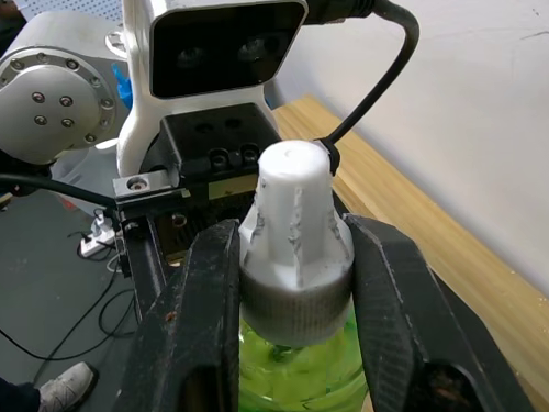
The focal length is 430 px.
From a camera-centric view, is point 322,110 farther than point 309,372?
Yes

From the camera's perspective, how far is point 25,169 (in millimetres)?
227

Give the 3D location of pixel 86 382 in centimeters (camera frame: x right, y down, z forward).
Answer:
(-46.5, 43.6, 104.7)

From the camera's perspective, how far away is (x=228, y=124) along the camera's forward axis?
0.15 metres

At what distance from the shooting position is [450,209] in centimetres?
42.2

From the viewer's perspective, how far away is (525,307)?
0.34m

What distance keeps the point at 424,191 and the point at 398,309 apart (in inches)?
16.41

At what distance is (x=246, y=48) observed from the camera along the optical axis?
11.9 cm

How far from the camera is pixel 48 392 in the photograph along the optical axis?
100.1 centimetres

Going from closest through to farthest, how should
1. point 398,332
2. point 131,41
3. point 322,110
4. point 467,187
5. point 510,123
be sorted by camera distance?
point 398,332
point 131,41
point 510,123
point 467,187
point 322,110

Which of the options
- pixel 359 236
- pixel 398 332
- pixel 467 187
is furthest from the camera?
pixel 467 187

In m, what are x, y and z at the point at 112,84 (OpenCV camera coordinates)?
(-0.079, -0.059, 0.203)

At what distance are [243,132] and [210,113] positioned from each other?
0.044 feet

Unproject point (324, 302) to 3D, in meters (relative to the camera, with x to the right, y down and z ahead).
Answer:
(0.010, 0.019, 0.086)

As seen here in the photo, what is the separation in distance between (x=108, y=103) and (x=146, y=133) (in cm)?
7.7

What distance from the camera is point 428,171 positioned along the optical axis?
0.43 m

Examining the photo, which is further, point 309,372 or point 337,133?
point 337,133

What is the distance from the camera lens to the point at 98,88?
0.655 ft

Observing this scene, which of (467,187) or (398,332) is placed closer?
(398,332)

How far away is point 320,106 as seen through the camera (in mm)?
648

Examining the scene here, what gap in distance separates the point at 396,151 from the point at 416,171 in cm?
3.7

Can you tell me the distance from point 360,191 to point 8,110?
14.32 inches
